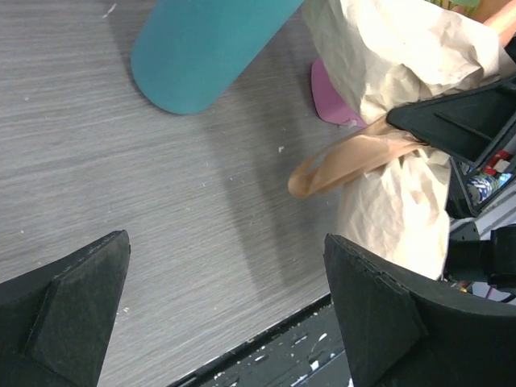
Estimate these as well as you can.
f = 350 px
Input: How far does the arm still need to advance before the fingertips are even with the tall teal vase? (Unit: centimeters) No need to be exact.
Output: 17 cm
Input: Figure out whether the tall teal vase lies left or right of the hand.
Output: left
